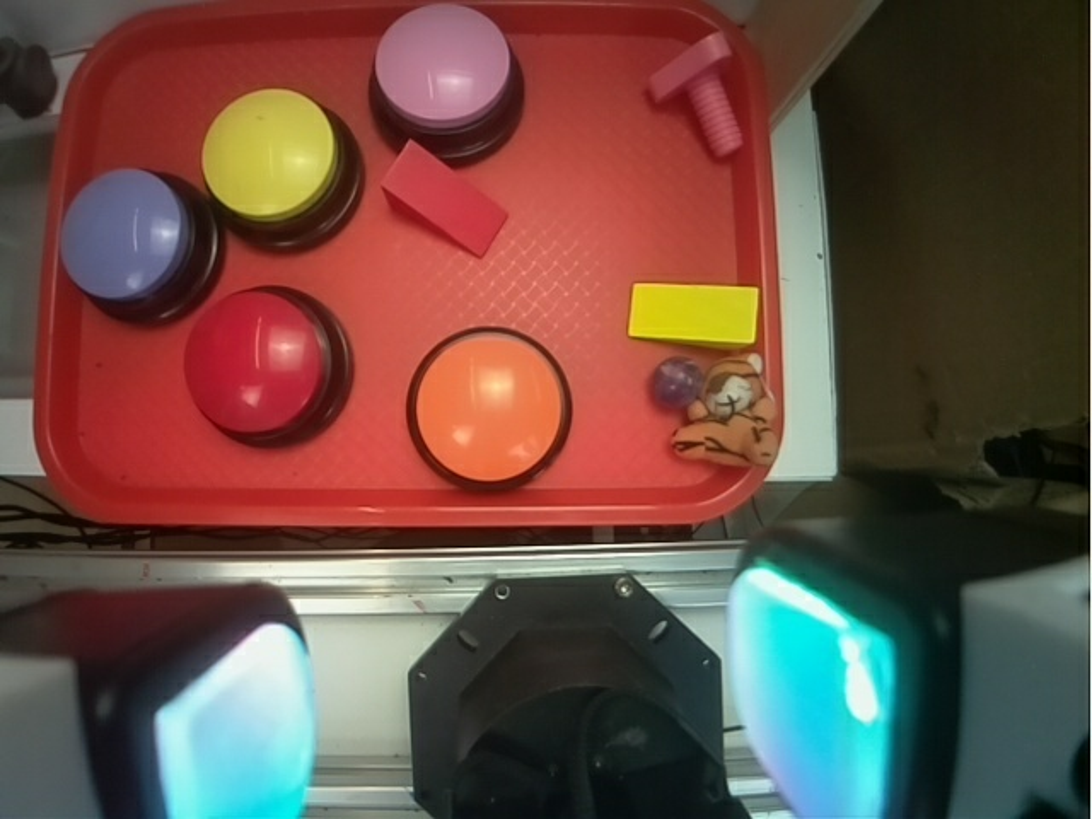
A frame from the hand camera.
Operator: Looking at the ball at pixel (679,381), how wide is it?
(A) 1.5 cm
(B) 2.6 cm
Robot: B
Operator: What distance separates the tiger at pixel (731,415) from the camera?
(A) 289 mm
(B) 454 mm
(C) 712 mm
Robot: A
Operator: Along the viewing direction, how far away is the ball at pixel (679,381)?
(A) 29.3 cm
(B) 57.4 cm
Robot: A
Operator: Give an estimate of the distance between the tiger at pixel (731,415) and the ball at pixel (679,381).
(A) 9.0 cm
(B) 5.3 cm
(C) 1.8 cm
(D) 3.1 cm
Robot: D
